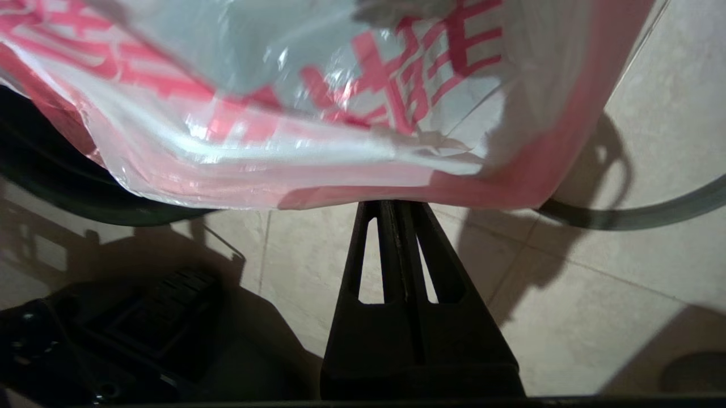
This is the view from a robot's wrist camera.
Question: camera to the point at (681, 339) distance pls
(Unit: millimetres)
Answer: 407 mm

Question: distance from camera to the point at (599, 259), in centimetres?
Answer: 39.6 cm

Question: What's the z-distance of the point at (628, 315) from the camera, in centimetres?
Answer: 41.3 cm

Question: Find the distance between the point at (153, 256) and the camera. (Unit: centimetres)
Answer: 61.0 cm

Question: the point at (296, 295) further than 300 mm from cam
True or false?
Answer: true

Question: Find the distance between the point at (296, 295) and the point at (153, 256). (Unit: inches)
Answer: 10.3 in

